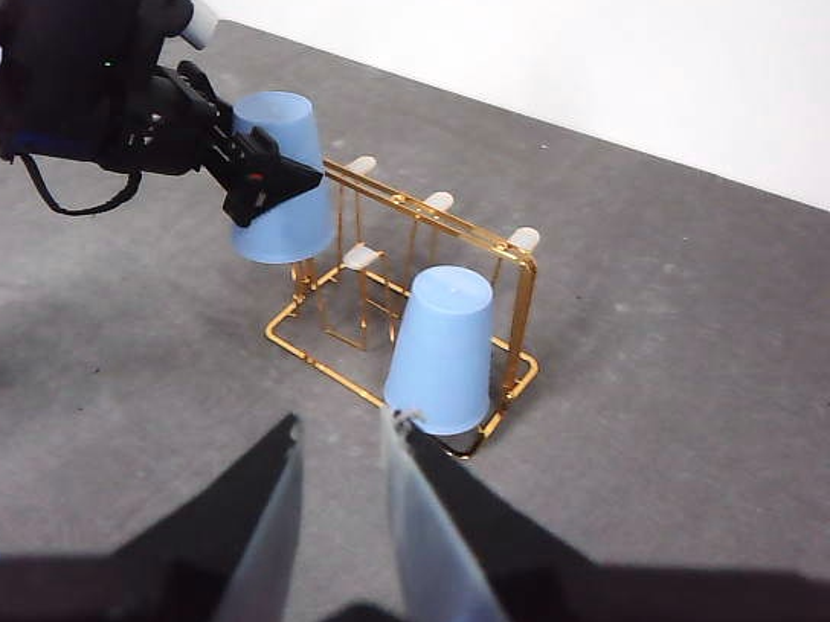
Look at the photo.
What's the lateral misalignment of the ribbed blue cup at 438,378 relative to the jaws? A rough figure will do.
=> Right: 0.06 meters
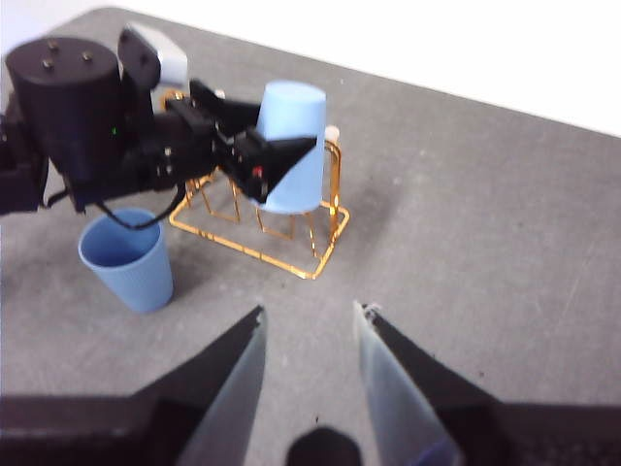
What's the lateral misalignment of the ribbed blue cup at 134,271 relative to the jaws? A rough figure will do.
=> Left: 0.18 meters
